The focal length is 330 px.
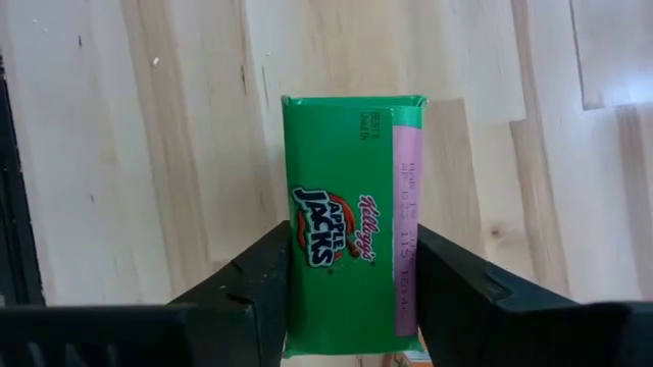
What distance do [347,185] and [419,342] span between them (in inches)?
1.90

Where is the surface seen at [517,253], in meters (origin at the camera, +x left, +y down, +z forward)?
(-0.135, 0.048, 0.230)

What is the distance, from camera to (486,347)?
6.1cm

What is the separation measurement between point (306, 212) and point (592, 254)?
249 millimetres

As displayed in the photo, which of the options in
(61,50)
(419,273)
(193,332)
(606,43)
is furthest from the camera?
(606,43)

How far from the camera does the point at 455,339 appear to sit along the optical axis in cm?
7.2

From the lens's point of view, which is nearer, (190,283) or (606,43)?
(190,283)

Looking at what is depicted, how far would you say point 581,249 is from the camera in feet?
0.768

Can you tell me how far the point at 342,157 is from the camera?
0.286ft

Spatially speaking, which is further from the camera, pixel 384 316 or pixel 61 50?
pixel 61 50

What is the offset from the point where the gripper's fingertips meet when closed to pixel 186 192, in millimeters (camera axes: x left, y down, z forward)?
(95, -13, 97)

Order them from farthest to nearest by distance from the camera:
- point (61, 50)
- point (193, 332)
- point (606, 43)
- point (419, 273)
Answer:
point (606, 43) → point (61, 50) → point (419, 273) → point (193, 332)

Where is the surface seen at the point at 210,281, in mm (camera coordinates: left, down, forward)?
(23, 20, 67)

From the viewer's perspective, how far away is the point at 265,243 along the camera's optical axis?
8.6 cm

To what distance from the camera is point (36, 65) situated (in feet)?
0.642

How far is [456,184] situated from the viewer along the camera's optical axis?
22.4 cm

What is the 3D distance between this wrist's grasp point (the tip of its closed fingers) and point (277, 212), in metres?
0.111

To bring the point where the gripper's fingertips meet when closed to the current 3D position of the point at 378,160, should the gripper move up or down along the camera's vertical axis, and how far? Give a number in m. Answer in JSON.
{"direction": "up", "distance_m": 0.025}

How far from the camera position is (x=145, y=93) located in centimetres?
20.2

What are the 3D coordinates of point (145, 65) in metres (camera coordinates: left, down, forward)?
(0.108, -0.072, 0.202)

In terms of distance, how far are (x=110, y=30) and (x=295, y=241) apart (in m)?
0.196

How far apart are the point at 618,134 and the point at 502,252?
0.120 metres

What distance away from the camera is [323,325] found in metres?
0.090

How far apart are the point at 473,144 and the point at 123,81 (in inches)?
8.92

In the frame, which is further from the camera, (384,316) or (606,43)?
(606,43)

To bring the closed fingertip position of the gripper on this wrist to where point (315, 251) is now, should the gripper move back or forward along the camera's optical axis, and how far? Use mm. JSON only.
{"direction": "back", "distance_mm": 21}

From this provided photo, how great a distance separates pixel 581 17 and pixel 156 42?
285 mm
